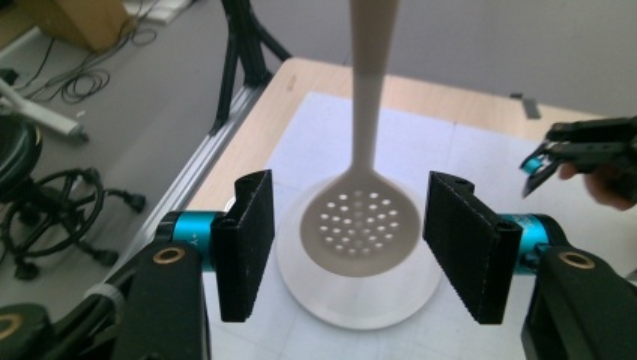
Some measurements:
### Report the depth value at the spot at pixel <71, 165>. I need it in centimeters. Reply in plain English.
The range from the camera to the spot at pixel <71, 165> is 134.9 cm.

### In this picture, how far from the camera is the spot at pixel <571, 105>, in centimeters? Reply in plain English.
In this image, the depth of the spot at pixel <571, 105> is roughly 136.4 cm.

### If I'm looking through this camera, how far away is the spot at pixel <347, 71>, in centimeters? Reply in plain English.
Seen from the camera, the spot at pixel <347, 71> lies at a depth of 62.9 cm.

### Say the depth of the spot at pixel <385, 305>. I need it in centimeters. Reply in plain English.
The spot at pixel <385, 305> appears at a camera distance of 36.7 cm.

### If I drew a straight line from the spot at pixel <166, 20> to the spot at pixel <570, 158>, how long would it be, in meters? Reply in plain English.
The spot at pixel <166, 20> and the spot at pixel <570, 158> sit about 2.110 m from each other.

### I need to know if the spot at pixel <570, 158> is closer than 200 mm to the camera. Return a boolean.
false

